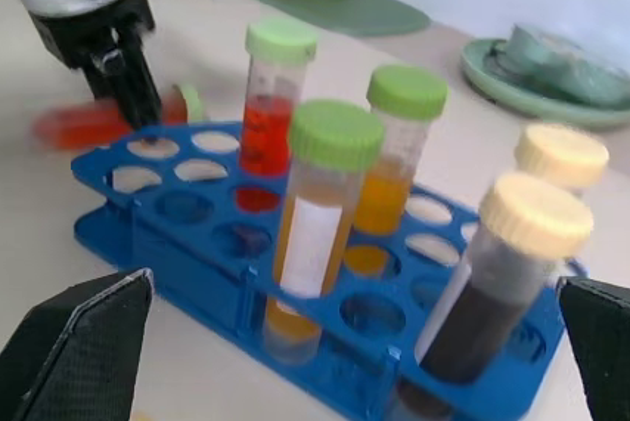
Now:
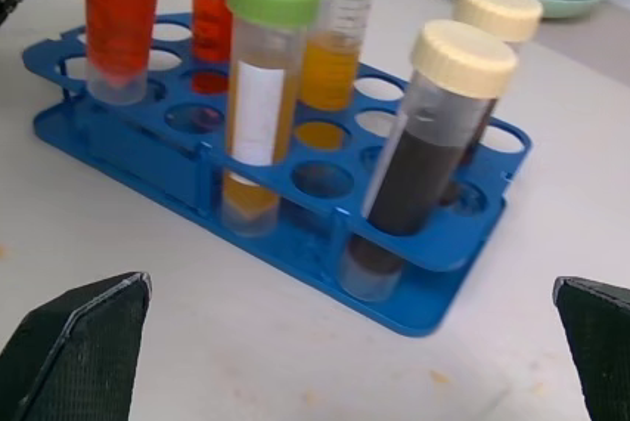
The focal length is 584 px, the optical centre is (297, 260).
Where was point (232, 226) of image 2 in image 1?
[271, 350]
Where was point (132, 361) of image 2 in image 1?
on the gripper
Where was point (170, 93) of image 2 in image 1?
[216, 211]
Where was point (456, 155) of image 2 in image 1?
[520, 310]
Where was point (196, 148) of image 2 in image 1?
[242, 274]
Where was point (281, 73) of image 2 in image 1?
[338, 211]
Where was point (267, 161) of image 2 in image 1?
[316, 294]
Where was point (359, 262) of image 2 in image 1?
[407, 405]
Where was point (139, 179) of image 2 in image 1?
[178, 294]
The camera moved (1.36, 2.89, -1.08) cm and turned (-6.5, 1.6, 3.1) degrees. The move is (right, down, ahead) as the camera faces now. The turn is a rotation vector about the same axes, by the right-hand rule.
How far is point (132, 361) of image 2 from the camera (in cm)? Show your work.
In image 1: it moves with the camera, so can't triangulate
Depth by eye ~ 9.1 cm
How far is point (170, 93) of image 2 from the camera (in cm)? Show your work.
In image 1: (216, 211)
Lens distortion: small
Corrected for the turn = (216, 211) rotated by (6.5, -1.6, -3.1) degrees = (193, 148)
Parallax in y = 148 - 93 = 55 px
Pixels from centre = 148 - 260 = -112 px
Depth = (focal length * move down - pixels from centre * move ahead) / parallax = (584 * 2.89 - (-112) * (-1.08)) / 55 = (1687.76 - 120.96) / 55 = 1566.8 / 55 = 28.5 cm
